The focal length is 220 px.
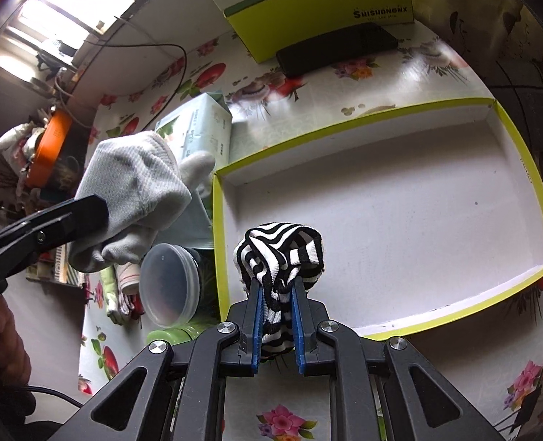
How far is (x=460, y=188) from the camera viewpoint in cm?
13.0

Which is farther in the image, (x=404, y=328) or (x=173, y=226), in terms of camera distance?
(x=173, y=226)

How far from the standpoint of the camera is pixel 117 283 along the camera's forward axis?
0.854ft

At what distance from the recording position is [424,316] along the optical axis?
0.399ft

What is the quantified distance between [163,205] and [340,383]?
107mm

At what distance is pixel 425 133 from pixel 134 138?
0.219 m

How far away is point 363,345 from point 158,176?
12.1 centimetres

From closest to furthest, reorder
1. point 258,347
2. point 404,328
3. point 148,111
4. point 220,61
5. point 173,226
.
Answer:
point 258,347, point 404,328, point 173,226, point 220,61, point 148,111

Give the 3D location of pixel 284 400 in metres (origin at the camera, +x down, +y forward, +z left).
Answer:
(0.161, 0.150, -0.011)

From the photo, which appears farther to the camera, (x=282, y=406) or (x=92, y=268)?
(x=282, y=406)

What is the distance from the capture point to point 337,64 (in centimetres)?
21.7

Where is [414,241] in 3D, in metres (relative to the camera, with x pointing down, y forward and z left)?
(0.015, 0.141, -0.106)

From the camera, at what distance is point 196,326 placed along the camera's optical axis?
0.539 feet

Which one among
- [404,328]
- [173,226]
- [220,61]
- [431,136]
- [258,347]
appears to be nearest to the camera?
[258,347]

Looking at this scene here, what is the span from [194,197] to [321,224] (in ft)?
0.351

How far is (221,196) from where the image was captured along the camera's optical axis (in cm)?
19.9

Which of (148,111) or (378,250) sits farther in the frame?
(148,111)

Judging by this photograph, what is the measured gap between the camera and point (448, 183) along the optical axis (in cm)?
13.6

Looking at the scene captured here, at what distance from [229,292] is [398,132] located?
0.637 ft

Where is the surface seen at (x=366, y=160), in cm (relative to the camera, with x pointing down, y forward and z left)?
(-5.1, 17.1, -8.0)

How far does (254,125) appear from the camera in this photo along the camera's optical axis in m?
0.242

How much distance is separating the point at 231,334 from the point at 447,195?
0.580 ft

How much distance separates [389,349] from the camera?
0.061 m
